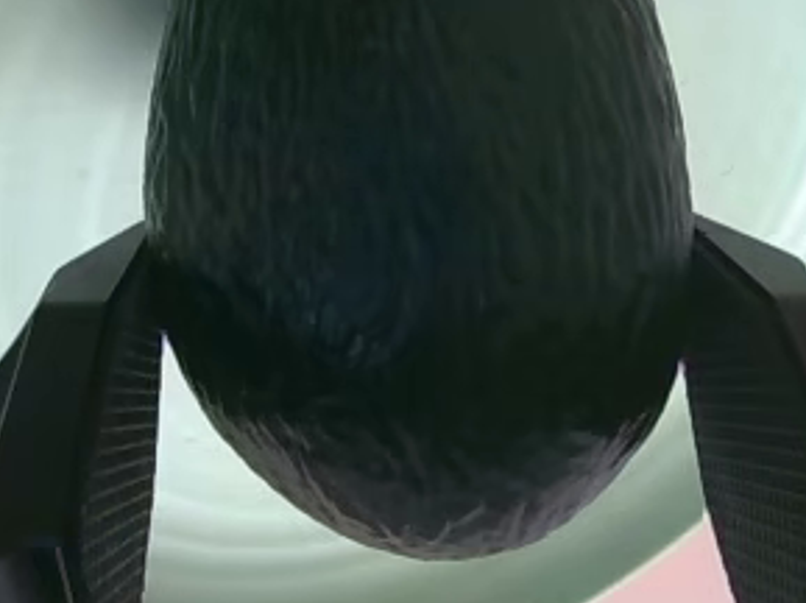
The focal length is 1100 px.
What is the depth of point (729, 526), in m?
0.105
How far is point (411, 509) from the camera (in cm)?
10.3
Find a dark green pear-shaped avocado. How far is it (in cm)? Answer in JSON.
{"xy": [422, 205], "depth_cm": 9.4}
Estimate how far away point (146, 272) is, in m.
0.113
